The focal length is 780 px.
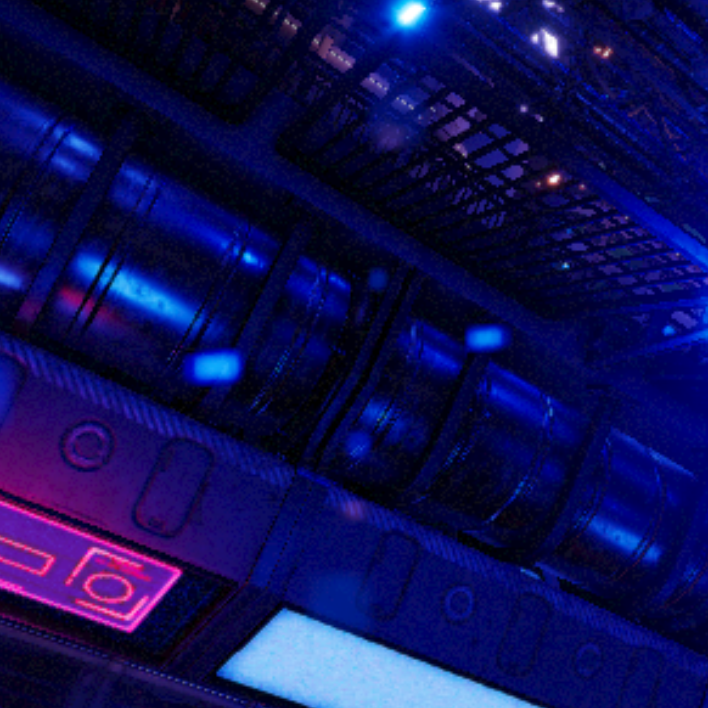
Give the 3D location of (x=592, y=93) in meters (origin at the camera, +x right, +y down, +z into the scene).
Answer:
(7.14, -7.78, 23.08)

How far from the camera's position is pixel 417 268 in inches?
260

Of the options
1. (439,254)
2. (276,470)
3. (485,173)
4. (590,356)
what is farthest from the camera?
(590,356)

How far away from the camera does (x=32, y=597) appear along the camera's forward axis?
639 cm

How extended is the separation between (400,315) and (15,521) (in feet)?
11.1

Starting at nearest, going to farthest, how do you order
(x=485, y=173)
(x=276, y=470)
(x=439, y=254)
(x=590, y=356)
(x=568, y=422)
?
(x=485, y=173) → (x=276, y=470) → (x=439, y=254) → (x=590, y=356) → (x=568, y=422)

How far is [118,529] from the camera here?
578 cm

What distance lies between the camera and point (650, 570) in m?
8.00

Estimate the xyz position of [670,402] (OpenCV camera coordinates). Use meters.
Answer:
(3.12, 0.48, 7.60)

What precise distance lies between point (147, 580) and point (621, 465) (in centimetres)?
470

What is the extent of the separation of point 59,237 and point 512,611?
4.98 meters

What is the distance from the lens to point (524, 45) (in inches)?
874

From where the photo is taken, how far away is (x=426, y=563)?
265 inches

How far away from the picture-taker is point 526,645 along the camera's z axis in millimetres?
7098

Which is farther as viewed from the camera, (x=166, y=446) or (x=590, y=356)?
(x=590, y=356)

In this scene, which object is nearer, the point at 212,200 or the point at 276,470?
the point at 276,470

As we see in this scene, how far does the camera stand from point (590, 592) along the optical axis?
865 cm

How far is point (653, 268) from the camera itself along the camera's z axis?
5334mm

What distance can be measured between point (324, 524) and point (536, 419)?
2.39m

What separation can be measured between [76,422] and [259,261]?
1.92 m

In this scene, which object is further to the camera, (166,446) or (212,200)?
(212,200)

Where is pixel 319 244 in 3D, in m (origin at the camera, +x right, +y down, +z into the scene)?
(-0.32, -1.03, 7.35)

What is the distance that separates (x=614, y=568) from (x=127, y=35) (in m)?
6.63
